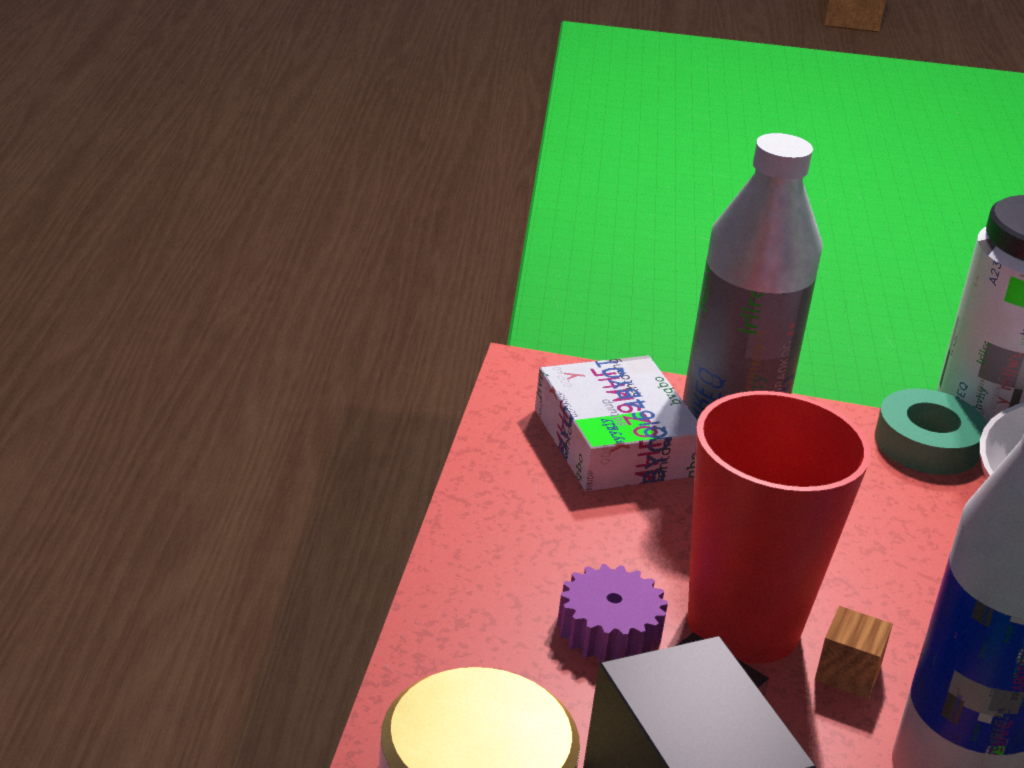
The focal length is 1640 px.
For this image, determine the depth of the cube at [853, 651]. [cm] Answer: 77.5 cm
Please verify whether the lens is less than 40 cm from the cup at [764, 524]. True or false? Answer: False
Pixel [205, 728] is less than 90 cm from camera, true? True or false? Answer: False
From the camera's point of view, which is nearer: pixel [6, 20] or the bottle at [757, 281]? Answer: The bottle at [757, 281]
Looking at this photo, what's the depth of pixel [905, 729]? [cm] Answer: 73.4 cm
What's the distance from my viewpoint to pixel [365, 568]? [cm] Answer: 202.5 cm
